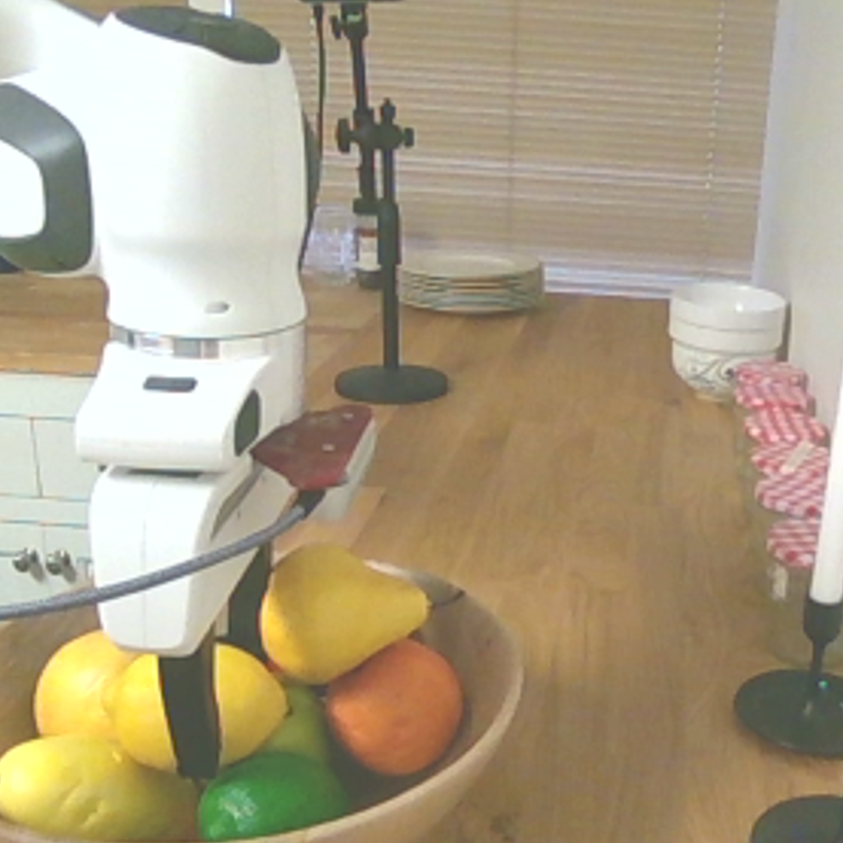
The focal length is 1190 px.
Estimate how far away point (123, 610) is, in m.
0.487
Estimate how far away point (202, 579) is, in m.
0.509
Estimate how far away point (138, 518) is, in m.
0.479
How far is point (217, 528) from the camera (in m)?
0.526
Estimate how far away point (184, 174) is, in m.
0.483
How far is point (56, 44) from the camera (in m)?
0.667
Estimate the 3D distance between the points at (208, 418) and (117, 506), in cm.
5.0
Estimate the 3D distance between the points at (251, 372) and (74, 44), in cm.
28.0
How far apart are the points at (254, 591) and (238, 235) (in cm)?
22.0
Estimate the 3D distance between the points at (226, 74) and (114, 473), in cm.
16.8
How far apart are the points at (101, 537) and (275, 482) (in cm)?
14.2
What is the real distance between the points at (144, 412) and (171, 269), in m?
0.063
